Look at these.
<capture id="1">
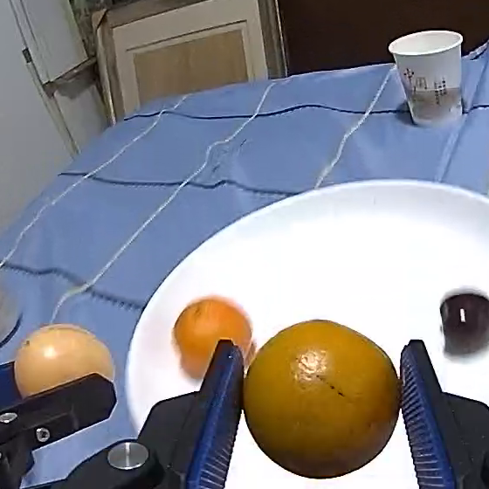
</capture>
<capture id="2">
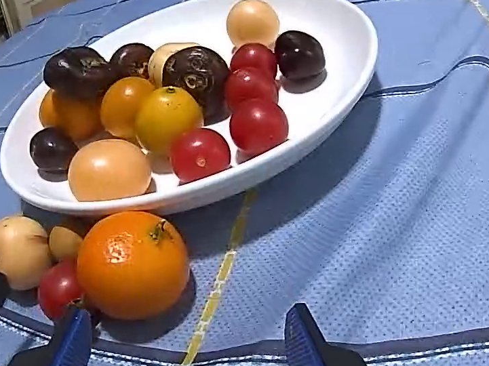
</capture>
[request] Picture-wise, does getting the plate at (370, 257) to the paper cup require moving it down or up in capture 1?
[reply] up
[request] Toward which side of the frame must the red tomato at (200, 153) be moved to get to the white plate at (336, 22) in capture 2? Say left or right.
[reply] right
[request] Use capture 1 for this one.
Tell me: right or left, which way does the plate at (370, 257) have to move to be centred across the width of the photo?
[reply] left
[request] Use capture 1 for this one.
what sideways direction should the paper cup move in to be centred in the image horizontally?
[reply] left
